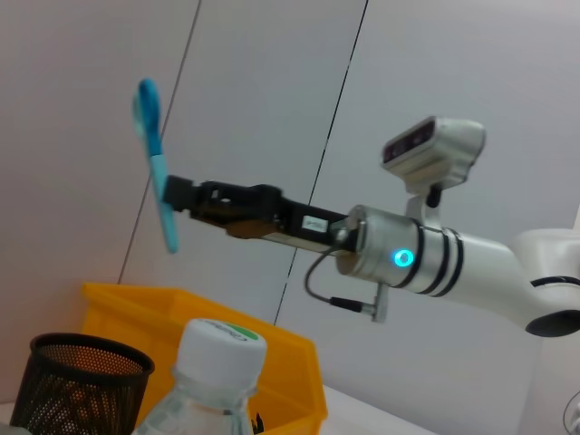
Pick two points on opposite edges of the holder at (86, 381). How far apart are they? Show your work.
Physical size ≈ 7.5 cm
Edge pixels: (24, 374), (140, 405)
Size in pixels = √((140 - 24)² + (405 - 374)²) = 120 px
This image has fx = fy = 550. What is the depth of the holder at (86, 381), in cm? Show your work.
Depth = focal length · physical size / size in pixels = 550 · 7.5 / 120 = 34.4 cm
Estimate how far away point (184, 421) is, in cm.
19.4
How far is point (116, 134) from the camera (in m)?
0.534
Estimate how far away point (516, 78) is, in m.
0.852
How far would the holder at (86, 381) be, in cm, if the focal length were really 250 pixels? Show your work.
Depth = focal length · physical size / size in pixels = 250 · 7.5 / 120 = 15.6 cm
